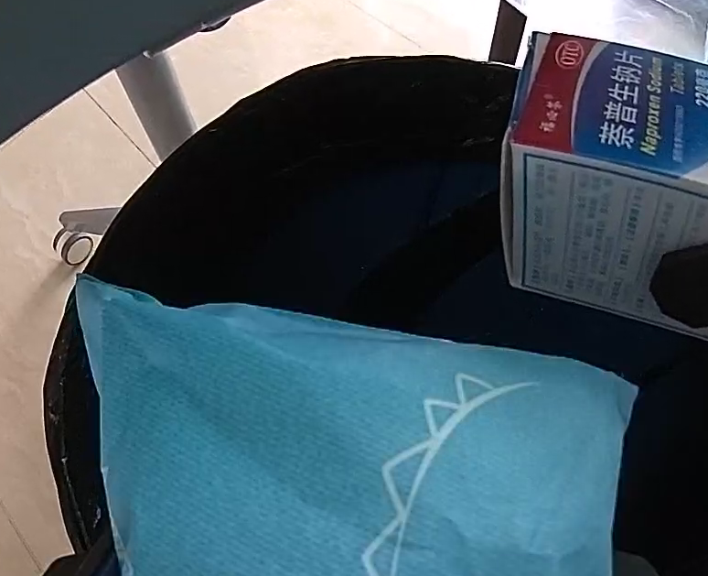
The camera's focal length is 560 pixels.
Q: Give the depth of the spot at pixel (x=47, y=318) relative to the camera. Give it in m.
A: About 0.84 m
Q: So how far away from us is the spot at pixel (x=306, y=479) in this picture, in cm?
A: About 6 cm
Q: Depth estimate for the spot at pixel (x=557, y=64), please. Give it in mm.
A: About 99 mm
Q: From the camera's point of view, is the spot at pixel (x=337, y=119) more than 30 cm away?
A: Nope
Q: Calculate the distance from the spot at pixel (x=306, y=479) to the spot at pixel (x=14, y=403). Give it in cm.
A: About 92 cm
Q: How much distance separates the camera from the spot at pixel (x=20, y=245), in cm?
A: About 90 cm
